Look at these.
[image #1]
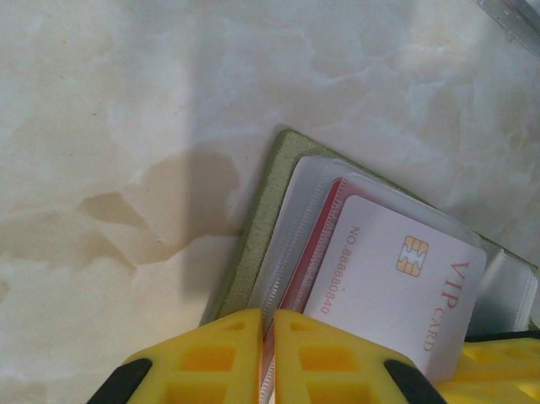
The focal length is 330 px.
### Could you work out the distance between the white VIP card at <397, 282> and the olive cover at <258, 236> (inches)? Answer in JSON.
{"estimate_in": 1.8}

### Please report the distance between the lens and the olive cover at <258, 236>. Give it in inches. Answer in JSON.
{"estimate_in": 3.8}

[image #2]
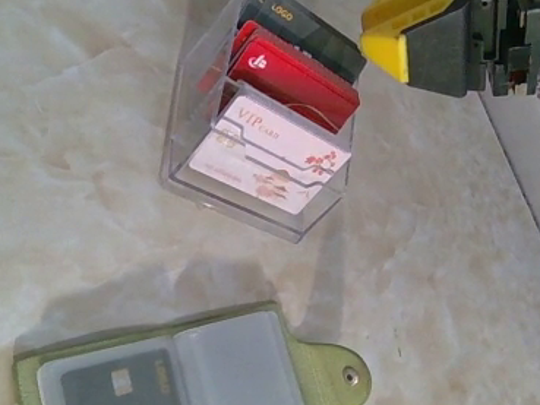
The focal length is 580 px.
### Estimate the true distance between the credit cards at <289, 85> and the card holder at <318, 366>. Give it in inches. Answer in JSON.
{"estimate_in": 6.6}

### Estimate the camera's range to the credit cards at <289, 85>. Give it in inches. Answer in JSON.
{"estimate_in": 13.6}

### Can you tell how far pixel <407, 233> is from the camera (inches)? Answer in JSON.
{"estimate_in": 18.6}

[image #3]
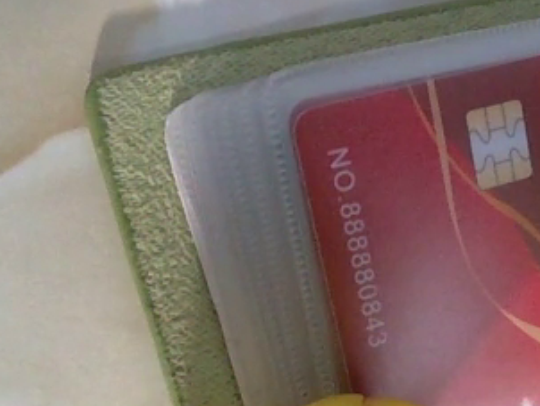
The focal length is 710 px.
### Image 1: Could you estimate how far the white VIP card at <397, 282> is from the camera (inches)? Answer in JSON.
{"estimate_in": 4.0}

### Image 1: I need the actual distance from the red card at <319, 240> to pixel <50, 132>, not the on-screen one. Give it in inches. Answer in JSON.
{"estimate_in": 2.9}

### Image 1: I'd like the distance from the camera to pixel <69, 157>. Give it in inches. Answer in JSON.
{"estimate_in": 3.0}

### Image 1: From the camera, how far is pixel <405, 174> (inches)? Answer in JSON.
{"estimate_in": 4.8}

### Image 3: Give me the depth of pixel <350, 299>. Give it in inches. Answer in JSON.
{"estimate_in": 3.5}

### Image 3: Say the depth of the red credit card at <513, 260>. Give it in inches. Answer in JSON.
{"estimate_in": 3.7}

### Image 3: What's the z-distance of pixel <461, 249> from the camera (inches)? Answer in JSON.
{"estimate_in": 3.6}

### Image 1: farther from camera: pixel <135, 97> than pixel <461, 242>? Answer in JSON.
{"estimate": false}

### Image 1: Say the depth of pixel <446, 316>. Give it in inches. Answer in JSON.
{"estimate_in": 4.2}

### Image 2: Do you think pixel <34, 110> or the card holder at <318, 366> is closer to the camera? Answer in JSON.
{"estimate": "pixel <34, 110>"}

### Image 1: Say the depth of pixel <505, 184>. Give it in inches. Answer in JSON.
{"estimate_in": 5.8}

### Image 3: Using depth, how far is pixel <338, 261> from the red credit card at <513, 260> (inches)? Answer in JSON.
{"estimate_in": 1.0}

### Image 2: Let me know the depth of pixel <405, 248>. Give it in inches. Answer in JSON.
{"estimate_in": 18.2}

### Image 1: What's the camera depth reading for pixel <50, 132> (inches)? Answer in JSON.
{"estimate_in": 2.9}

